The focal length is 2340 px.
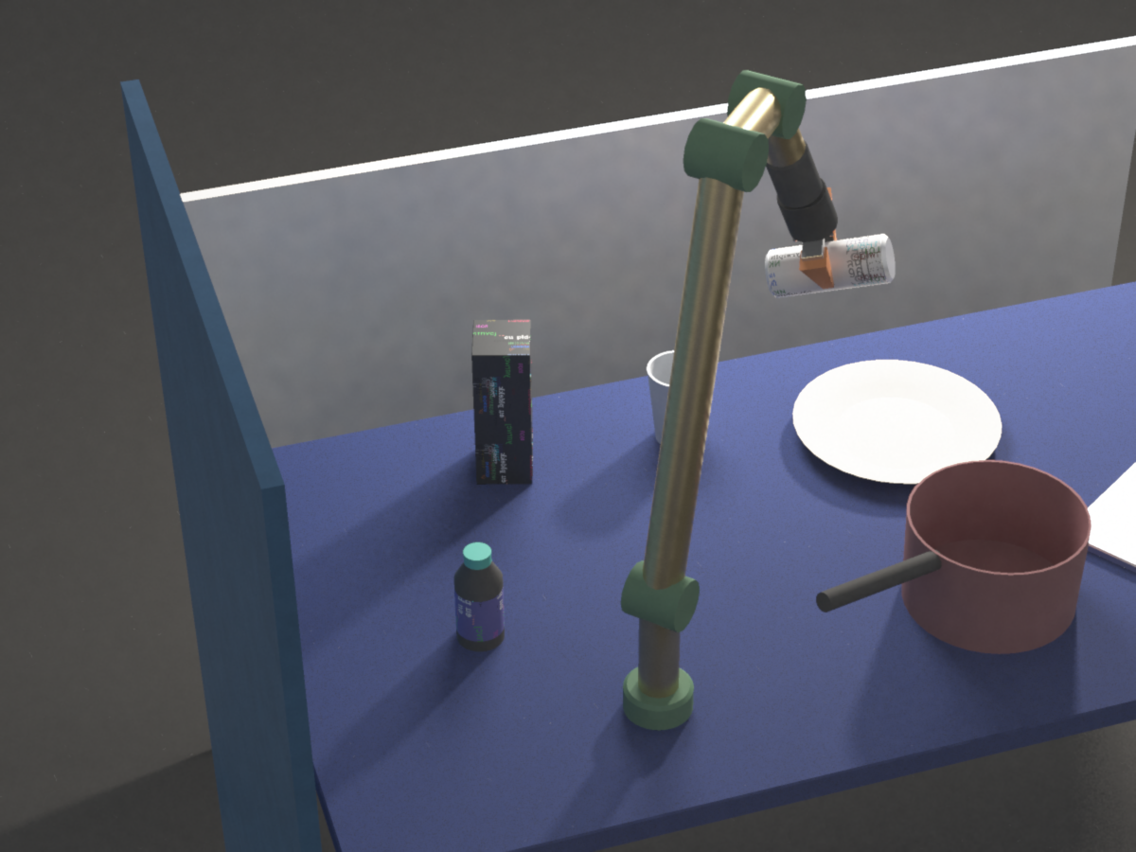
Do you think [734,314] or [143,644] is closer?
[734,314]

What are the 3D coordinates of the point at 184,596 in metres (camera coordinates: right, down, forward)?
(-0.609, 0.271, 3.709)

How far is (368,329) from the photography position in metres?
3.072

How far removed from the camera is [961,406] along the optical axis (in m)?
2.889

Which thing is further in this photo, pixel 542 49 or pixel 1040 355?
pixel 542 49

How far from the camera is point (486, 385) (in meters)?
2.702

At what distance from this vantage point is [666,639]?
2393 millimetres

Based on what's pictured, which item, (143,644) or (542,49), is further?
(542,49)

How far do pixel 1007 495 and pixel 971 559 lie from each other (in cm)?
8.3

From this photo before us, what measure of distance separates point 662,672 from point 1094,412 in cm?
78.1

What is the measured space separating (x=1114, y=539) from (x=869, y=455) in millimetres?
313

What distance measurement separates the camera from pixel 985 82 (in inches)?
124.02

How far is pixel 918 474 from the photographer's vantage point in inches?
109.38

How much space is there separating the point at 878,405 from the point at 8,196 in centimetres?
238.6

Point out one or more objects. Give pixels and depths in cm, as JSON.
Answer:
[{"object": "bottle", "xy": [479, 600], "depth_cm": 250.8}, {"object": "can", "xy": [844, 265], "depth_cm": 251.4}]

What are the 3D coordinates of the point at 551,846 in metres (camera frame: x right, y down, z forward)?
(-0.017, 0.419, 2.330)

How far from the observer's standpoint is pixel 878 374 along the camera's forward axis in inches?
115.64

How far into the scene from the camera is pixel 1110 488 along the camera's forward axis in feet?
9.042
